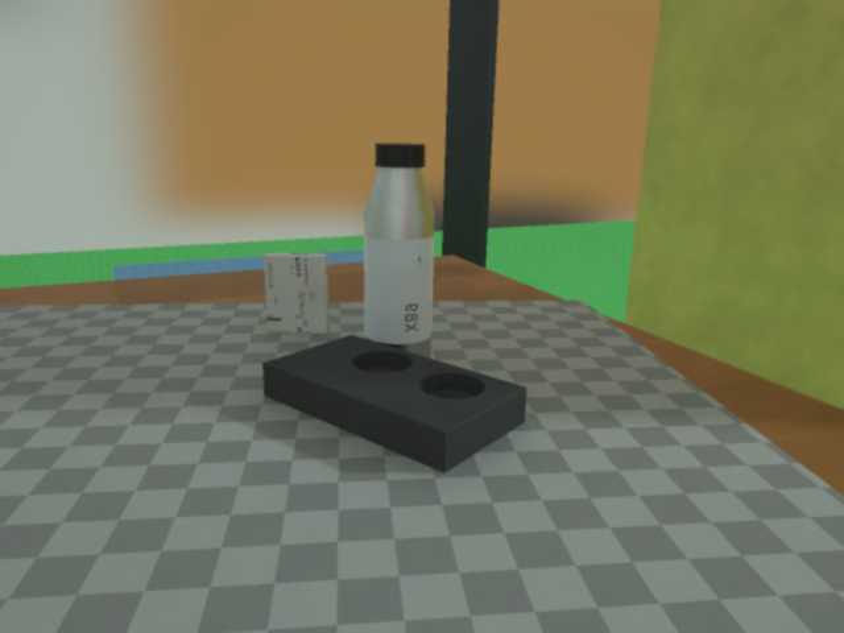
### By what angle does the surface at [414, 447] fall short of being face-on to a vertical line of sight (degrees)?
approximately 90°

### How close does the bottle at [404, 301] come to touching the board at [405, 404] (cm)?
approximately 1.0 cm

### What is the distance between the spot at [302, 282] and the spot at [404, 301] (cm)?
approximately 9.5 cm

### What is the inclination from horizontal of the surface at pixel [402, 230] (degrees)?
approximately 90°

